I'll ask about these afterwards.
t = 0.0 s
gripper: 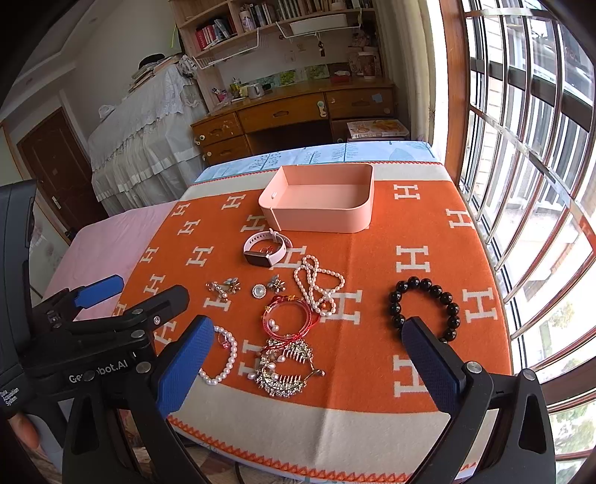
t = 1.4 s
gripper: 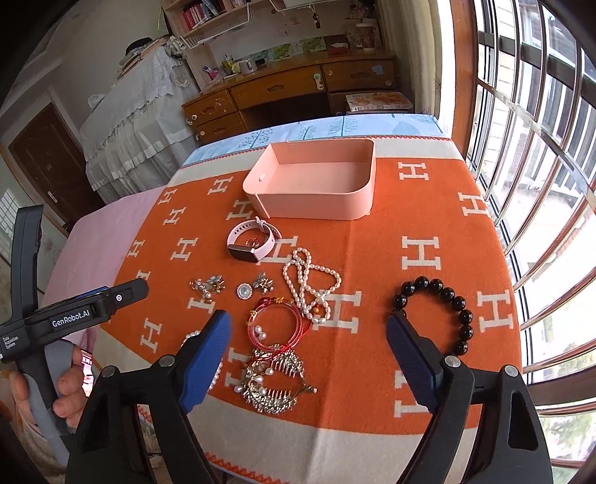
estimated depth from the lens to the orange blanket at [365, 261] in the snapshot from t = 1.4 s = 247 mm.
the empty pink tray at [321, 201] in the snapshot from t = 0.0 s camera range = 393 mm.
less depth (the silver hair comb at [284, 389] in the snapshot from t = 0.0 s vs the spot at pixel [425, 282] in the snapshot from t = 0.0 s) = The silver hair comb at [284, 389] in the snapshot from t = 0.0 s.
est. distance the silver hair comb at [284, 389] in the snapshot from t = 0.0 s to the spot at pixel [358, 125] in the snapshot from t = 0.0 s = 999 mm.
